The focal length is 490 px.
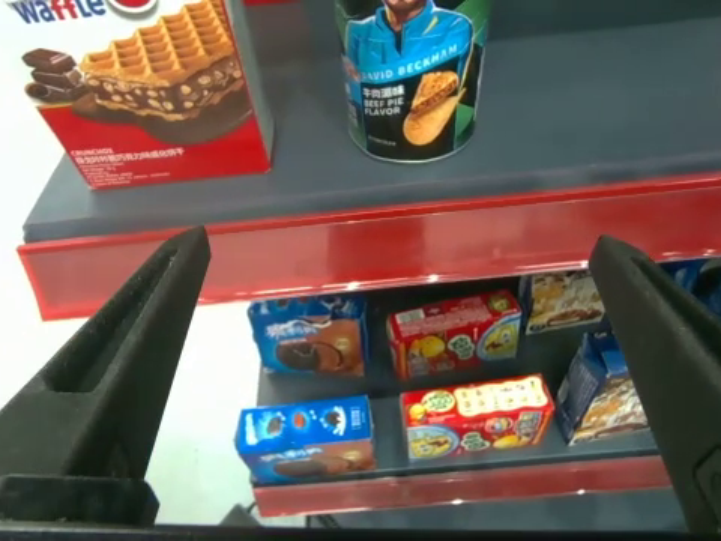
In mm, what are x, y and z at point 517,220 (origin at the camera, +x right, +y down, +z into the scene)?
(74, -24, 231)

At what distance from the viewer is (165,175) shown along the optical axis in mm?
246

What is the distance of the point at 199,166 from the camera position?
24.3 cm

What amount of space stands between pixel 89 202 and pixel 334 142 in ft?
0.419

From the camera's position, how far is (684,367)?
0.290 feet

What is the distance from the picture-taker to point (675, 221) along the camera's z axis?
23.4cm

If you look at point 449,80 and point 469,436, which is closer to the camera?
point 449,80

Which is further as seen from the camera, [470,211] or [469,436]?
[469,436]

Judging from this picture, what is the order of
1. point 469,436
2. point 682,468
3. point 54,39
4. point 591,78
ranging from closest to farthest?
point 682,468
point 54,39
point 591,78
point 469,436

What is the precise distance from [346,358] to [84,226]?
385mm

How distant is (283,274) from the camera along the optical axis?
243 millimetres

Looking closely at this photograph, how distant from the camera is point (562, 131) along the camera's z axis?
0.252 meters

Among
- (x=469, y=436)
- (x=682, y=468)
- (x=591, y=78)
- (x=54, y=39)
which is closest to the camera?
(x=682, y=468)

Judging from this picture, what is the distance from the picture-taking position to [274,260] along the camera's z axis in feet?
0.786

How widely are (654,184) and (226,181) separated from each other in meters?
0.205

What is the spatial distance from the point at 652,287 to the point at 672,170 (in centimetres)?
16.2

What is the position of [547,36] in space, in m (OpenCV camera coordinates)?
(0.120, -0.150, 0.316)

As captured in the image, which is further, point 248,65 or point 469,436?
point 469,436

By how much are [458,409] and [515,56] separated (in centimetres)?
32.6

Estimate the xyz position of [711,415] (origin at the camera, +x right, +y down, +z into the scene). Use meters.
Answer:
(0.059, 0.024, 0.081)

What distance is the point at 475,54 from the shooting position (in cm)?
21.4

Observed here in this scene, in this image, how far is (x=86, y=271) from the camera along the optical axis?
0.782ft

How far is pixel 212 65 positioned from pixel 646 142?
0.207 m
